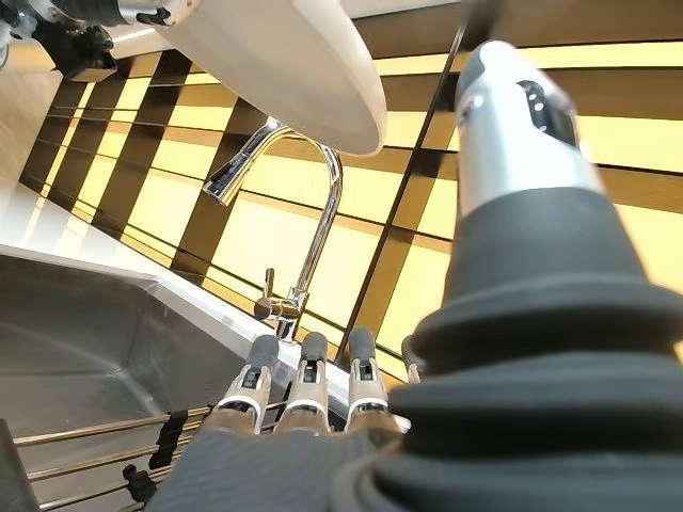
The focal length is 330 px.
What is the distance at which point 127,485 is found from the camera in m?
0.28

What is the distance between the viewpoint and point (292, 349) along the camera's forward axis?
551mm

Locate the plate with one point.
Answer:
(310, 54)

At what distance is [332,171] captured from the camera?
20.73 inches

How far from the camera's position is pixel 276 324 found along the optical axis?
54.3cm

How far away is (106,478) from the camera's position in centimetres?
46.3

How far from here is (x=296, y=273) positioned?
0.74 meters

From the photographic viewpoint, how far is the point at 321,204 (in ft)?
2.46
